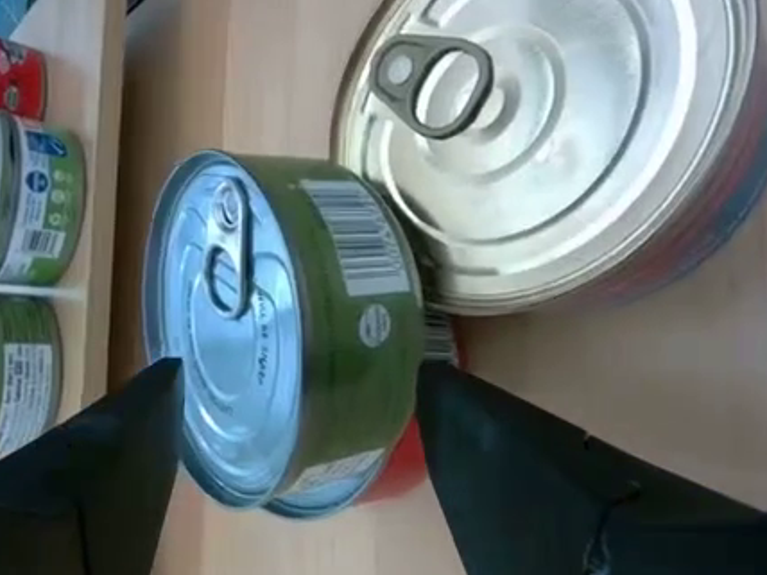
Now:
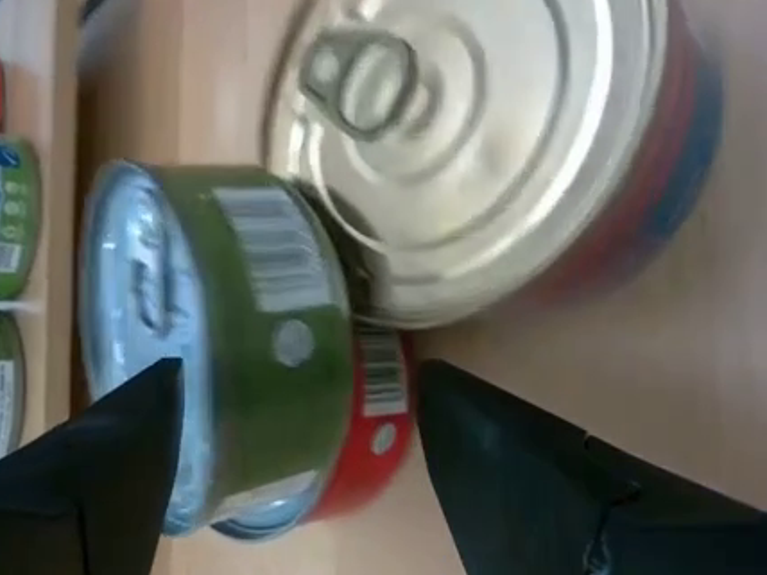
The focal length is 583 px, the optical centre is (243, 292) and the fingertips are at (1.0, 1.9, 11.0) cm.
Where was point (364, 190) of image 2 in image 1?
[432, 186]
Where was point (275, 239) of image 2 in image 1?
[357, 228]
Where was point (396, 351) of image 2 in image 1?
[448, 341]
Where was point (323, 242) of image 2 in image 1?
[398, 233]
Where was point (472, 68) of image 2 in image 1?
[551, 78]
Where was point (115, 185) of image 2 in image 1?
[193, 173]
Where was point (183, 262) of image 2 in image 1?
[271, 247]
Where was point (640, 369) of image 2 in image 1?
[688, 367]
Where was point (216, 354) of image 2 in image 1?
[305, 332]
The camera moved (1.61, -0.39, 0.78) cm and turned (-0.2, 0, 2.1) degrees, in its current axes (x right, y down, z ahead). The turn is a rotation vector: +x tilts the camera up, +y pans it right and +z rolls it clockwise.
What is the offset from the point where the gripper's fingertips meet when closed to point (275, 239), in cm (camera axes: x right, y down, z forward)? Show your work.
Same point in image 1: (357, 228)
Lens distortion: small
Corrected for the turn = (357, 228) rotated by (0.2, 0, -2.1) degrees = (355, 222)
Parallax in x = 355 - 275 = 80 px
Pixels from centre = 355 - 243 = 112 px
Depth = (focal length × move right - pixels from centre × move ahead) / parallax = (583 × 1.61 - 112 × 0.78) / 80 = (938.63 - 87.36) / 80 = 851.27 / 80 = 10.6 cm
Right of the camera = (x - centre x) × depth / focal length = (275 - 243) × 10.6 / 583 = 0.6 cm
Down from the camera = (y - centre y) × depth / focal length = (239 - 292) × 10.6 / 583 = -1.0 cm
Offset = (right, down, depth) - fingertips = (0.6, -1.0, 10.6) - (1.0, 1.9, 11.0) = (-0.4, -2.9, -0.4) cm
Between the fingers? no
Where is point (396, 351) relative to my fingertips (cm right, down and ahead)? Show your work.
Same point in image 1: (448, 341)
Lens distortion: small
Corrected for the turn = (448, 341) rotated by (0.2, 0, -2.1) degrees = (450, 331)
Parallax in x = 450 - 396 = 54 px
Pixels from centre = 450 - 243 = 207 px
Depth = (focal length × move right - pixels from centre × move ahead) / parallax = (583 × 1.61 - 207 × 0.78) / 54 = (938.63 - 161.46) / 54 = 777.17 / 54 = 14.4 cm
Right of the camera = (x - centre x) × depth / focal length = (396 - 243) × 14.4 / 583 = 3.8 cm
Down from the camera = (y - centre y) × depth / focal length = (351 - 292) × 14.4 / 583 = 1.5 cm
Offset = (right, down, depth) - fingertips = (3.8, 1.5, 14.4) - (1.0, 1.9, 11.0) = (2.8, -0.4, 3.4) cm
Between the fingers? no
